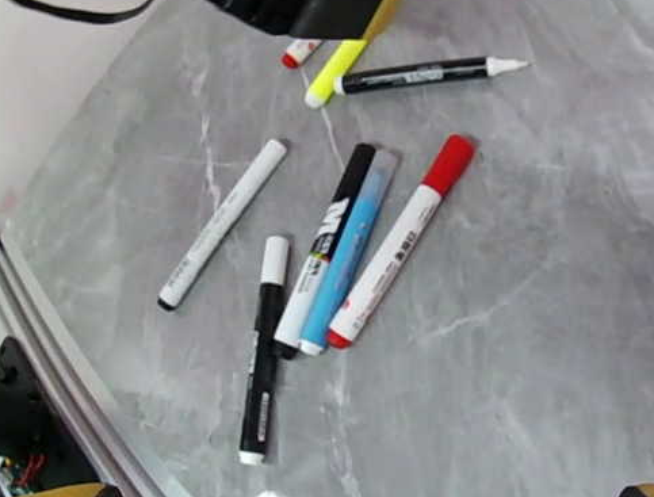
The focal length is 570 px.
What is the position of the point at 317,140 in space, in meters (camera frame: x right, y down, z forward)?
(-0.007, -0.077, 0.404)

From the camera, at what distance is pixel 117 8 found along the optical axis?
0.606 m

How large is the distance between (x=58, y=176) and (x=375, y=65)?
35.1 centimetres

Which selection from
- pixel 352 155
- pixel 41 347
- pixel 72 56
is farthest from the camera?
pixel 72 56

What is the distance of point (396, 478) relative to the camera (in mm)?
292

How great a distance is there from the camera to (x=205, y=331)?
15.17 inches

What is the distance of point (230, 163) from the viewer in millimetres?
435

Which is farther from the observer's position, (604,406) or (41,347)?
(41,347)

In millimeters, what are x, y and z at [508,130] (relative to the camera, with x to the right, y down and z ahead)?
(112, -73, 340)

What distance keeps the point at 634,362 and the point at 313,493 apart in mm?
192

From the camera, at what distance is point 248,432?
1.070 ft

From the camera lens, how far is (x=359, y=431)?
31.2 cm

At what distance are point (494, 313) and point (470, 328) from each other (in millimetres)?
16

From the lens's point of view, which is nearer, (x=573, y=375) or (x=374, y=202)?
(x=573, y=375)

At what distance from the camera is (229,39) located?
500 mm

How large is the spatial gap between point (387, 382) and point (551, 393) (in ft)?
0.301

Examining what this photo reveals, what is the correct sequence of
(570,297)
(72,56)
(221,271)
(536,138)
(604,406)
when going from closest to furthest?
(604,406)
(570,297)
(536,138)
(221,271)
(72,56)

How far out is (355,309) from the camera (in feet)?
1.066

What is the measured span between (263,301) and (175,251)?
0.107m

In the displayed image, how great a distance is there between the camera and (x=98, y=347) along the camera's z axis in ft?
1.405

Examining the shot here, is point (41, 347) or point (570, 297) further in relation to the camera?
point (41, 347)

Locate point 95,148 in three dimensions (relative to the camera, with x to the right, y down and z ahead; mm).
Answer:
(-232, -99, 531)

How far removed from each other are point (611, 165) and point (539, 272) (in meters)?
0.078
